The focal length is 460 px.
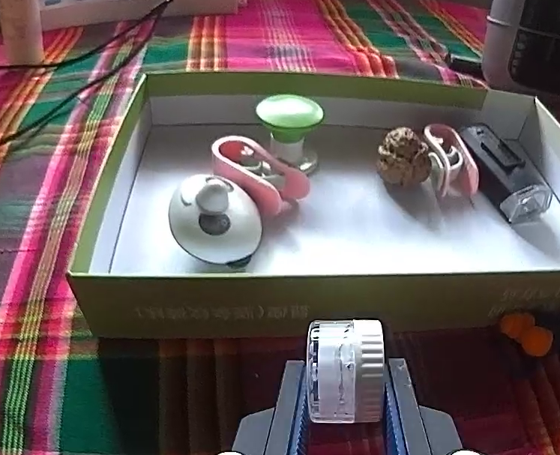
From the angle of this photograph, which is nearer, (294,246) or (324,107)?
(294,246)

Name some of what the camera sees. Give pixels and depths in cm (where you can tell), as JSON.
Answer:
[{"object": "small clear jar", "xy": [346, 373]}, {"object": "shallow green-sided box", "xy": [345, 306], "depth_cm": 15.1}]

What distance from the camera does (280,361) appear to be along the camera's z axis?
16.1cm

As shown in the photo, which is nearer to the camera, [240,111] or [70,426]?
[70,426]

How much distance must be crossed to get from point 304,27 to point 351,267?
292 millimetres

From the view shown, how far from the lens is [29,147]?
0.822ft

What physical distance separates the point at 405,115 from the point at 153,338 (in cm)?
19.1

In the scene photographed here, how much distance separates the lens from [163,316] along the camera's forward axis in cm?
15.2

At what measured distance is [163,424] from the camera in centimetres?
14.2

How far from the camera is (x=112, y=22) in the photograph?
40.6cm

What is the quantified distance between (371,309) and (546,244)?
121 mm

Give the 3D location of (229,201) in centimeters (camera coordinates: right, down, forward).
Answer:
(-2.1, -1.1, 19.0)

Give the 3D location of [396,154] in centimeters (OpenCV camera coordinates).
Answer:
(5.5, -3.5, 21.5)

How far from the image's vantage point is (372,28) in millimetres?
417

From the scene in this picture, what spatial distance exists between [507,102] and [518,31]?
0.082 m

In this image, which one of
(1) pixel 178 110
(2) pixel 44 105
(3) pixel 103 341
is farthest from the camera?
(2) pixel 44 105

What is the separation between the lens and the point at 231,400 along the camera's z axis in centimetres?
14.9

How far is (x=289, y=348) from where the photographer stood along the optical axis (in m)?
0.165
